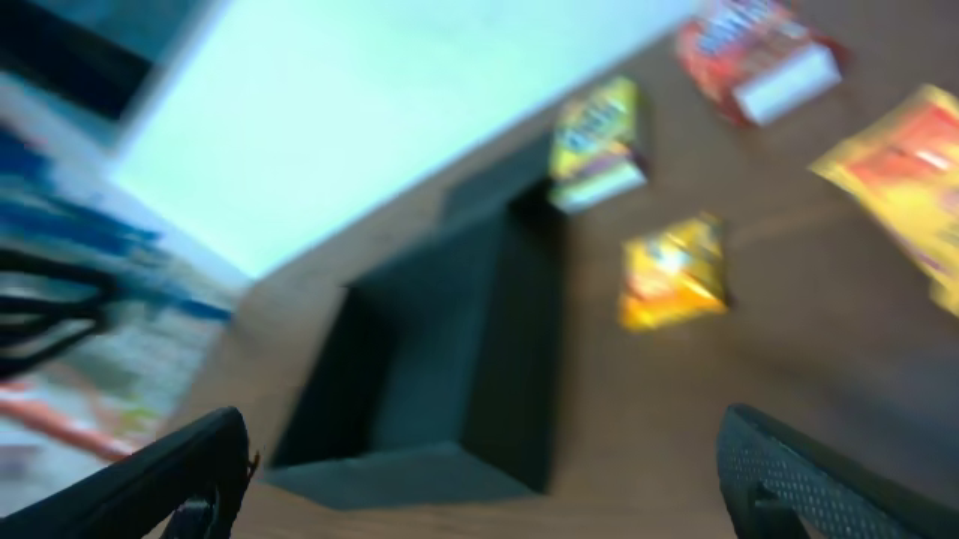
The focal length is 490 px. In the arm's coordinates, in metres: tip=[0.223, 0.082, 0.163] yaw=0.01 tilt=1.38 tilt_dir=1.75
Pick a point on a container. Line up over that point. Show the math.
Container: pixel (435, 360)
Where the gripper would land: below the picture
Offset right in the picture ≈ -0.192 m
Offset up in the picture ≈ 0.230 m
Picture right, in the arm's axes = (cos(yaw), sin(yaw)) = (cos(0.01), sin(0.01)) = (1.000, 0.010)
Picture up, in the arm's axes = (-sin(yaw), cos(yaw)) = (-0.010, 1.000)
Move = offset right × picture right + offset up × picture up = -0.192 × (1.000, 0.010) + 0.230 × (-0.010, 1.000) = (-0.194, 0.228) m
Goal = tip + move = (0.223, 0.082) + (-0.194, 0.228) = (0.029, 0.310) m
Length of the move = √((-0.194)² + 0.228²) = 0.299 m
Lined up already (within 0.02 m)? 0.299 ≥ 0.02, so no
